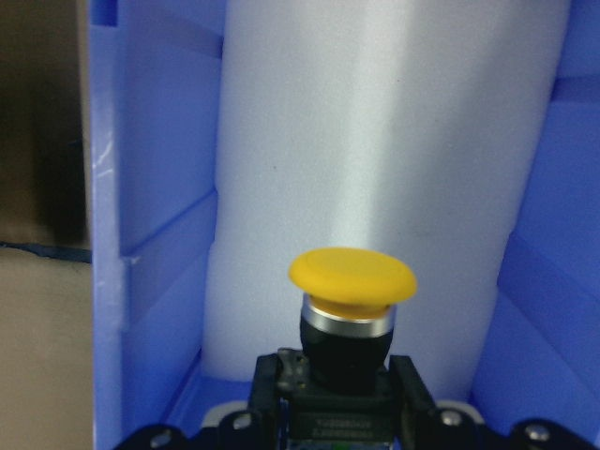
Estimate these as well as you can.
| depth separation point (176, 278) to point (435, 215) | 38 mm |
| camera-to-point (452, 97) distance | 235 mm |
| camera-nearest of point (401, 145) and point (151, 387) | point (151, 387) |
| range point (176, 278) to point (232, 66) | 119 mm |
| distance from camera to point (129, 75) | 142 mm |
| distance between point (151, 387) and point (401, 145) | 179 mm |
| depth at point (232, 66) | 239 mm |
